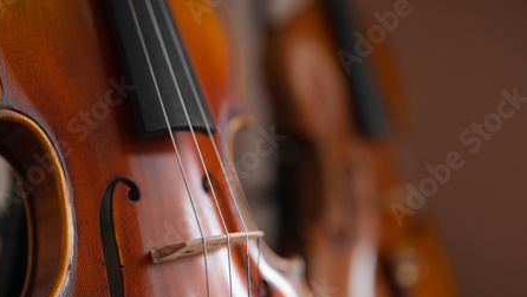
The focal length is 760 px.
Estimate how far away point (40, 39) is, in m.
0.283
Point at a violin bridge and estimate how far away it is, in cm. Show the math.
Pixel: (199, 245)
Edges: (150, 256), (264, 232)
Size in the image = √((264 - 150)² + (256 - 232)²) = 116 px
Real size ≈ 4.1 cm
Depth = focal length · real size / size in the image = 760 · 4.1 / 116 = 26.9 cm
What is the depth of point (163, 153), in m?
0.294
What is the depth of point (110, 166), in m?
0.280
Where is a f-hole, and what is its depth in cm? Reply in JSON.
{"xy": [110, 269], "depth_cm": 26.5}
